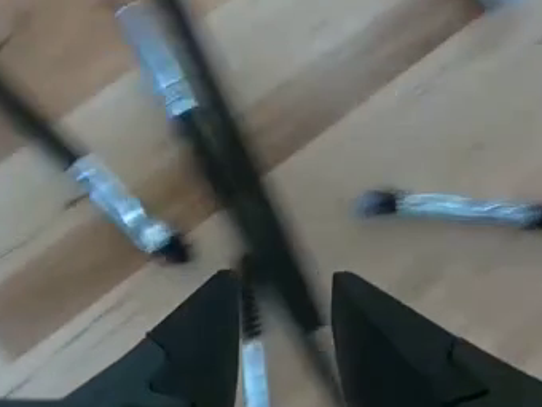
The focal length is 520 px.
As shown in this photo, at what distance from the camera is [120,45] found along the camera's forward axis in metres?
0.133

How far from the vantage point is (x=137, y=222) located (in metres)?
0.138

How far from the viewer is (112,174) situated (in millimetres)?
137

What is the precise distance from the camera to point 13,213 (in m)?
0.133

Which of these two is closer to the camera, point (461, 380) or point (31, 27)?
point (461, 380)

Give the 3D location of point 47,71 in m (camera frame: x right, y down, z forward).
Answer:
(-0.058, -0.034, 0.130)

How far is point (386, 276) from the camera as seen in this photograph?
15.6cm

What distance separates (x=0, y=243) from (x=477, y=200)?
0.450ft

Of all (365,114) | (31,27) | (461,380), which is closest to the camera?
(461,380)

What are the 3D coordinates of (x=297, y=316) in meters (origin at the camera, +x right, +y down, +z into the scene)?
(0.008, 0.033, 0.151)

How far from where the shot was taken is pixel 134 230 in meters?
0.138

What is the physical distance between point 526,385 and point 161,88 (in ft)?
0.355

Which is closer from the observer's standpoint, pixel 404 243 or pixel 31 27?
pixel 31 27

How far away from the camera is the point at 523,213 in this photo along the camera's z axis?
0.518ft

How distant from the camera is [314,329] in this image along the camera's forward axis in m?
0.153

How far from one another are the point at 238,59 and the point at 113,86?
1.34 inches

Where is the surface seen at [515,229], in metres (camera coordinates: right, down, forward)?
(0.076, 0.008, 0.163)

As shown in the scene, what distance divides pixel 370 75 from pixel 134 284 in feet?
0.290

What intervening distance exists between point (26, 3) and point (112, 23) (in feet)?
0.071

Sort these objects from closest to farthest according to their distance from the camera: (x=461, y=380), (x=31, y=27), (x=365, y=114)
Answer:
(x=461, y=380) < (x=31, y=27) < (x=365, y=114)

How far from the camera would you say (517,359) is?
0.554ft

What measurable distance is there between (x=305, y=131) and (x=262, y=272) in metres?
0.041

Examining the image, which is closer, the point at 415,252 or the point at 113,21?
the point at 113,21
